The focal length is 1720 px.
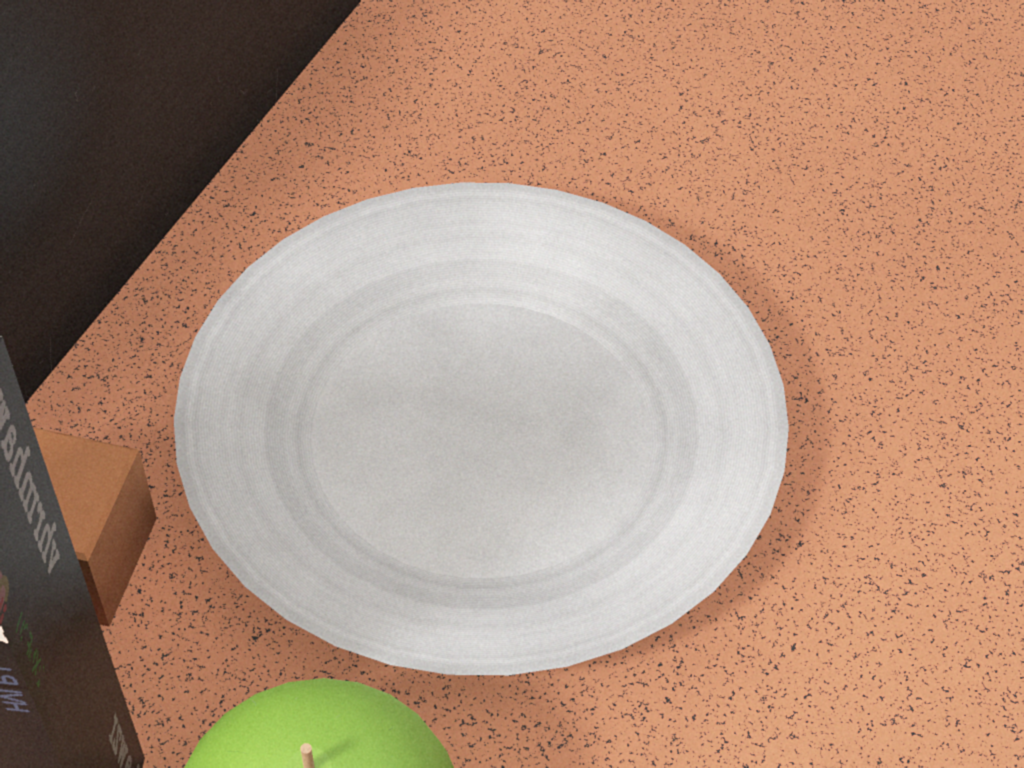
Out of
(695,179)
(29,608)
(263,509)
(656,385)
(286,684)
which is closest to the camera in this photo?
(29,608)

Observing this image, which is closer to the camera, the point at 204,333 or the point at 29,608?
the point at 29,608

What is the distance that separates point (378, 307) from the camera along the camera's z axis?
558mm

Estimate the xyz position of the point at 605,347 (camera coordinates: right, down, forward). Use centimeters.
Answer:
(3.0, -1.2, 55.3)

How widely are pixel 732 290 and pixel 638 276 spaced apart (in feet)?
0.103

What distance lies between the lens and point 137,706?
47.7 cm

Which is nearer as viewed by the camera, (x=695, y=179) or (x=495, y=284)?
(x=495, y=284)

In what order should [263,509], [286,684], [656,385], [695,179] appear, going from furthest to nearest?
[695,179], [656,385], [263,509], [286,684]

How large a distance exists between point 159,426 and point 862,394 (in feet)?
0.727

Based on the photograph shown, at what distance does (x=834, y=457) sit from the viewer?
20.99 inches

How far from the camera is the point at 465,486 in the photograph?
1.702ft

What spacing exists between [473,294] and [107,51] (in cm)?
13.9

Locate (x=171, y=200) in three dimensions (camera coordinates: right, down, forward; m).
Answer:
(-0.114, -0.062, 0.579)

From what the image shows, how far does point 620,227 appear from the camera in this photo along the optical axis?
56.6 cm

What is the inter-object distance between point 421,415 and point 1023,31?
0.292 meters

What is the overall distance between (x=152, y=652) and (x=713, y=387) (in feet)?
0.610

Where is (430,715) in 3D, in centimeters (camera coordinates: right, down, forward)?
(-2.3, 9.2, 47.7)

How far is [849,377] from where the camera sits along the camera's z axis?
55.3 cm

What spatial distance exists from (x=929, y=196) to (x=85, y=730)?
1.142 feet

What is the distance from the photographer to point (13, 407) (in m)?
0.333

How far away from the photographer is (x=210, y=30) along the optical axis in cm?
56.1

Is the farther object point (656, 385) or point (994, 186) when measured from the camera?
point (994, 186)

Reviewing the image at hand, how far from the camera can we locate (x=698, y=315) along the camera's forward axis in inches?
21.54
